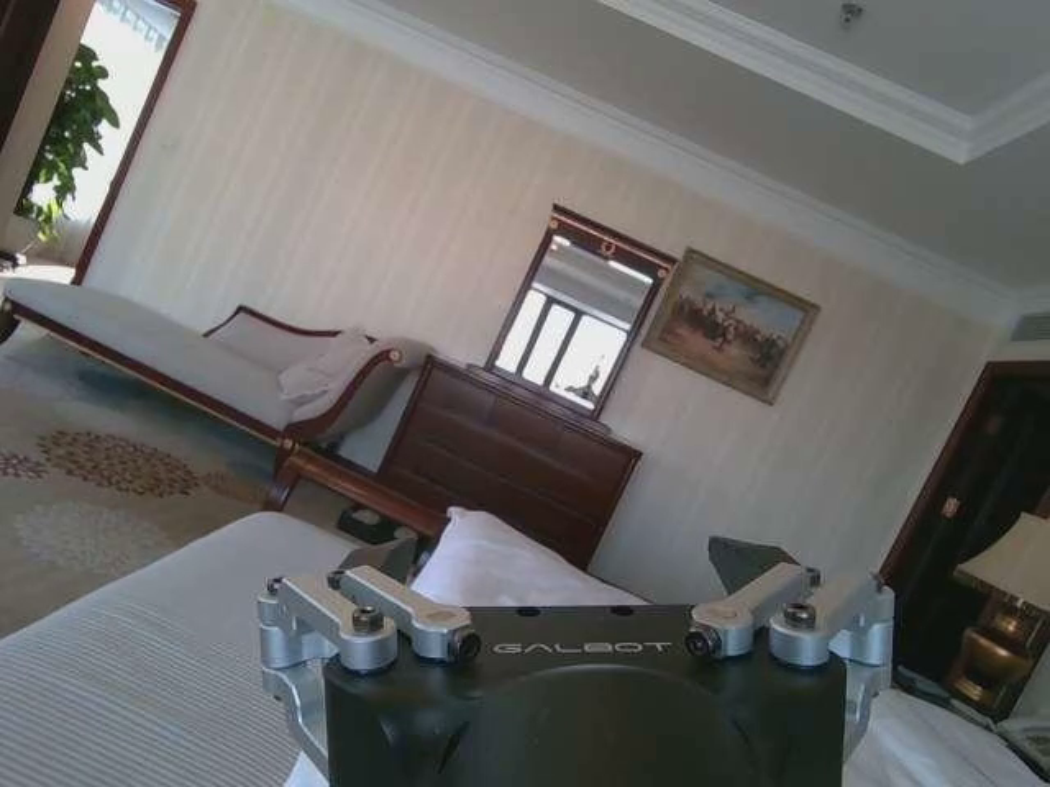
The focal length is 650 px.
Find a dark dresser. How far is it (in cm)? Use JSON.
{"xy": [483, 446], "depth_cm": 319.7}
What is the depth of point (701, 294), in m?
3.585
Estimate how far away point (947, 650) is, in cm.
327.7
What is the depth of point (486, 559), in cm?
143.9
